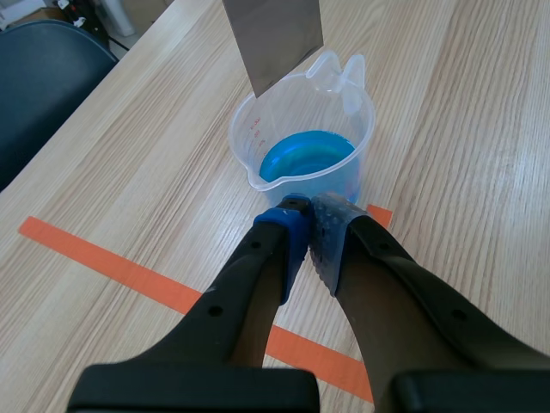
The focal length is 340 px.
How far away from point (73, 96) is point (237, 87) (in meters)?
0.256

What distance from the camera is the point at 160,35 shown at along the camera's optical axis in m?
0.475

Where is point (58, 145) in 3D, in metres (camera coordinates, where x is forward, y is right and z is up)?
(0.396, -0.259, 0.079)

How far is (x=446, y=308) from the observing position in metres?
0.070

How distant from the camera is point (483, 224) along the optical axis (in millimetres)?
245

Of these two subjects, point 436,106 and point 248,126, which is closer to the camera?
point 248,126

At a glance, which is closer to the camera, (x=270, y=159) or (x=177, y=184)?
(x=270, y=159)

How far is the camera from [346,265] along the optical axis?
0.356 feet

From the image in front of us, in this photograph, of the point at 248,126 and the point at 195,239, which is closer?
the point at 248,126

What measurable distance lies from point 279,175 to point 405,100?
0.494ft

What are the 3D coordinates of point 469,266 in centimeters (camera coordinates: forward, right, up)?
(23.2, 13.2, -3.7)

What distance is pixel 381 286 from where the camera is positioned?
87mm

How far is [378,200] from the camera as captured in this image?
27.2cm

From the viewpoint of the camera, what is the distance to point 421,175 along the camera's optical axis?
0.275 m

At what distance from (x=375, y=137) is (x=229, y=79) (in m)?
0.190

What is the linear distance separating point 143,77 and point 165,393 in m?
0.462

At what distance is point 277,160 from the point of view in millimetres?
272
